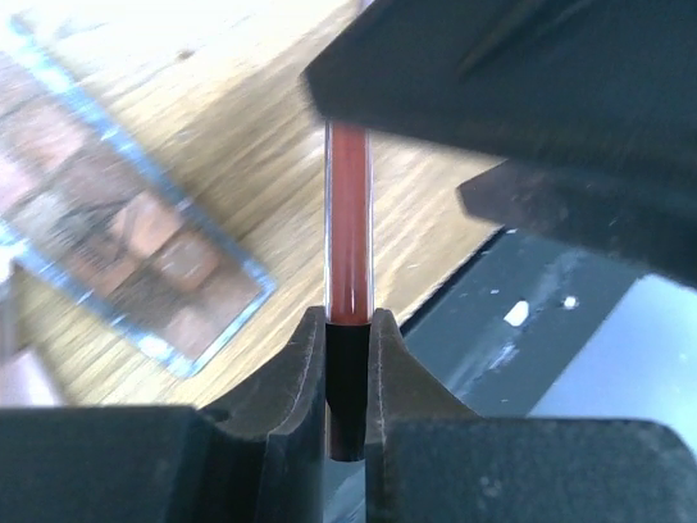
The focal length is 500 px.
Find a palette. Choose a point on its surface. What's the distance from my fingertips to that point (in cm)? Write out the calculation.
Where the fingertips would meet: at (353, 321), depth: about 14.9 cm
Palette: at (62, 190), depth: about 16.3 cm
Forward = object depth - fingertip depth = 16.3 - 14.9 = 1.4 cm
Right of the fingertips: about -9.6 cm
Down from the fingertips: about -4.1 cm
Distance = sqrt(forward^2 + right^2 + down^2) = sqrt(1.4^2 + (-9.6)^2 + (-4.1)^2) = 10.5 cm
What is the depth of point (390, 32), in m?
0.089
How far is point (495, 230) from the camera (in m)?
0.285
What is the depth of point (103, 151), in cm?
16.7
